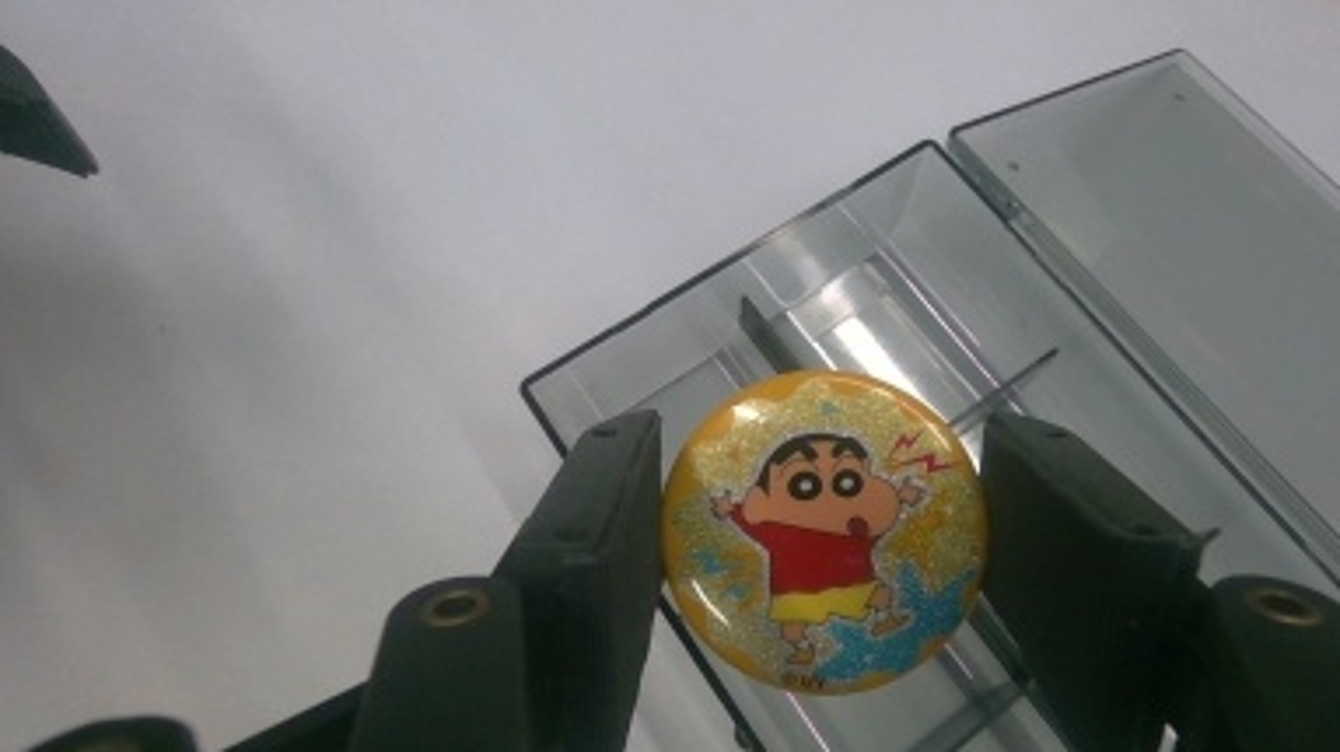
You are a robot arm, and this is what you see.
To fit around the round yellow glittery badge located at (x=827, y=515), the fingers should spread 36mm.
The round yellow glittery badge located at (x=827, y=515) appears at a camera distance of 84mm.
